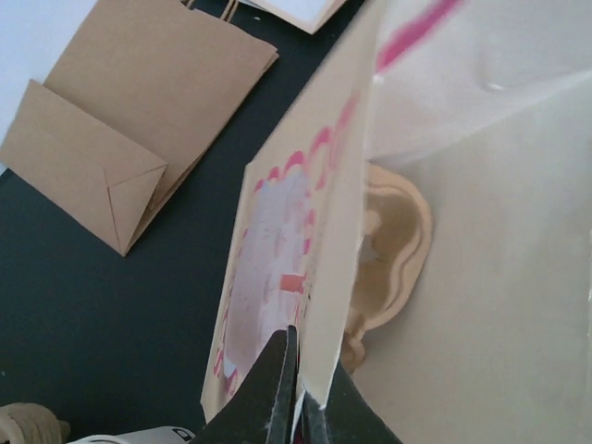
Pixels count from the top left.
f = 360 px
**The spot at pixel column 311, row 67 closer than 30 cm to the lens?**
No.

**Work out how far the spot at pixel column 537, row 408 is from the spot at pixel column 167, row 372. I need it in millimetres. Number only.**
305

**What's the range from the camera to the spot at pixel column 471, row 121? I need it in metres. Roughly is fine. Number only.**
0.24

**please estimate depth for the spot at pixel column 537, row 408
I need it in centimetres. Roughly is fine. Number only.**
18

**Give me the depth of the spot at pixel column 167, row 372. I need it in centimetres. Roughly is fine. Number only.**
35

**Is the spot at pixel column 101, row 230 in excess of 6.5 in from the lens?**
Yes.

